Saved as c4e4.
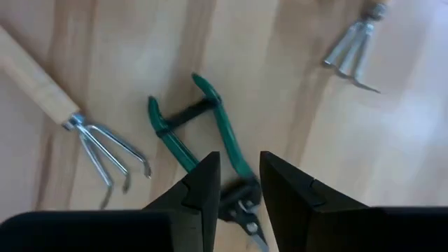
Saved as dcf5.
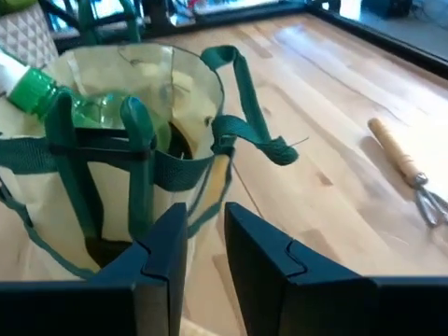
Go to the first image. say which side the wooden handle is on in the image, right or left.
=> left
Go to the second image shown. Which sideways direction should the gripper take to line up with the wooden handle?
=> right
